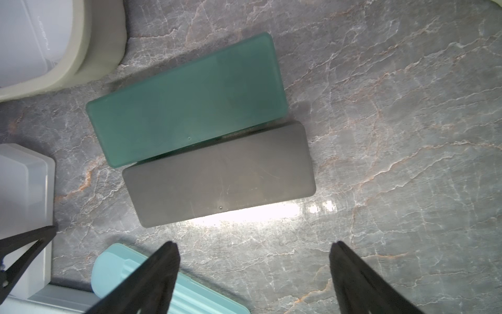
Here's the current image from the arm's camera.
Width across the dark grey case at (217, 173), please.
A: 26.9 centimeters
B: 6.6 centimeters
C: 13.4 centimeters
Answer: B
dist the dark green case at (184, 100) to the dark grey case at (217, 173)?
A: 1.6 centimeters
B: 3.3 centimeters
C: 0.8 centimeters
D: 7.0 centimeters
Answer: D
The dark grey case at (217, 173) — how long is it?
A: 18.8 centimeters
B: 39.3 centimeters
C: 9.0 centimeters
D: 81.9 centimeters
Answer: A
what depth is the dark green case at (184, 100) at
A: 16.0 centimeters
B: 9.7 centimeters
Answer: A
